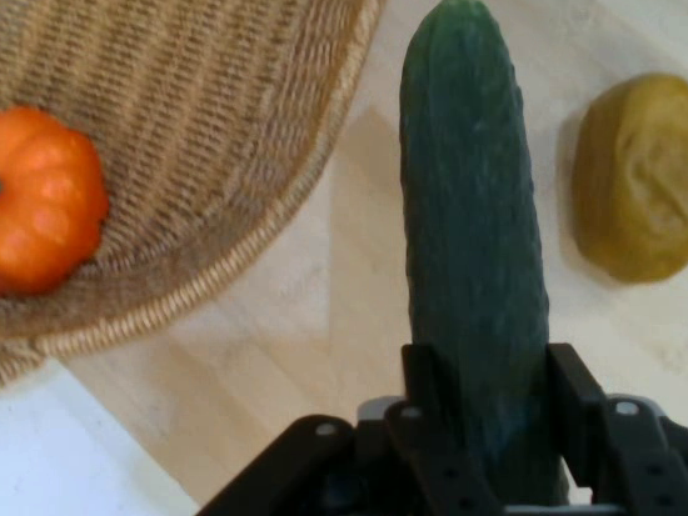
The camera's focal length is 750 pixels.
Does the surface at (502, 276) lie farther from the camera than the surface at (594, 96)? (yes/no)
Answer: no
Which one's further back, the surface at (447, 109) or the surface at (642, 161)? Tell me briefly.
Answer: Farther: the surface at (642, 161)
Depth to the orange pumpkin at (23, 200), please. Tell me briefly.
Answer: 31.3 centimeters or so.
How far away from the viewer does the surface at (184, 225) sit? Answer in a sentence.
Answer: The depth is 36.1 centimeters.
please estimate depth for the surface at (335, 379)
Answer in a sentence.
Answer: Its depth is about 34.3 centimeters.
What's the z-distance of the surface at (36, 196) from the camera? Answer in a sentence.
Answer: The surface at (36, 196) sits about 31.5 centimeters away.
